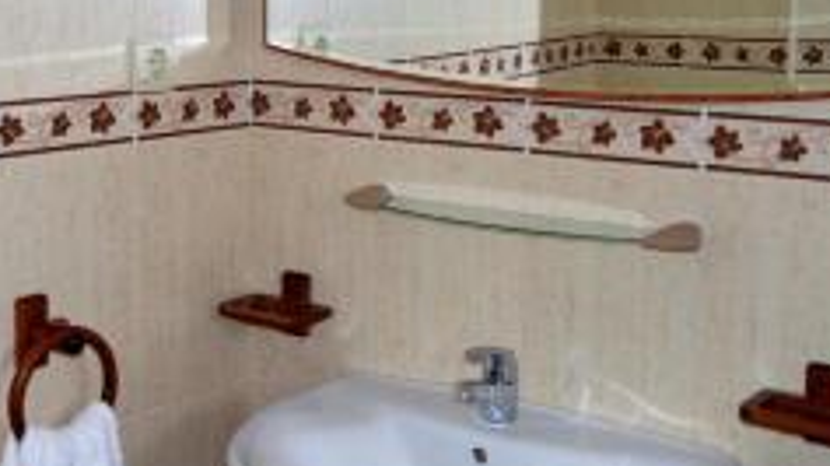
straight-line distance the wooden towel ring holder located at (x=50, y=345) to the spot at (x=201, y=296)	0.35 metres
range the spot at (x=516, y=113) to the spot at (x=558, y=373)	0.31 metres
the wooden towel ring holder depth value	2.15 metres
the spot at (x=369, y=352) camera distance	2.44 metres
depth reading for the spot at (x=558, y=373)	2.27 metres
